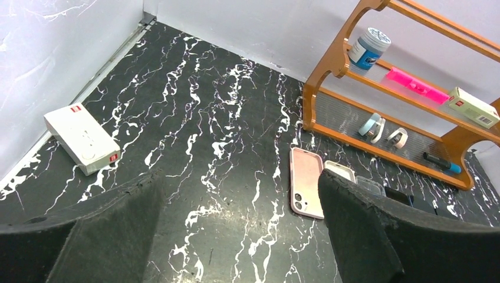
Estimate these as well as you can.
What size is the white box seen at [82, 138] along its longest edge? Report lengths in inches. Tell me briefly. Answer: 4.5 inches or so.
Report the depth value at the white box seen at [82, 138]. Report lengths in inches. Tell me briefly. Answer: Depth: 14.6 inches.
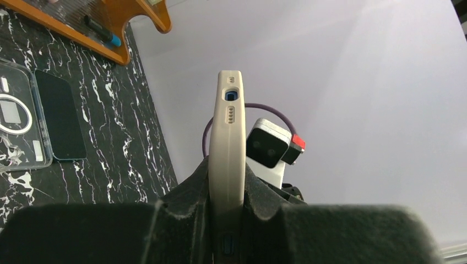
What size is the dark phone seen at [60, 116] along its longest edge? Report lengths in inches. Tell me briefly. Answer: 5.8 inches or so.
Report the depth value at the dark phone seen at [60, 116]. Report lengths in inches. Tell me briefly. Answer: Depth: 14.8 inches.
